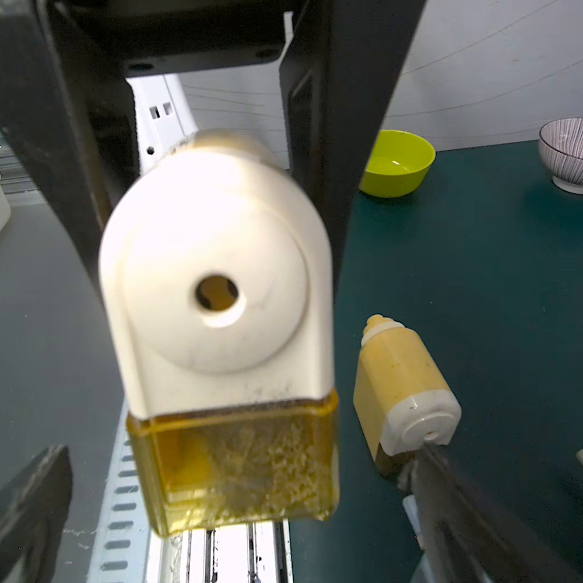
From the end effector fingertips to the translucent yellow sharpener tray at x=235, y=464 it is 1 centimeter.
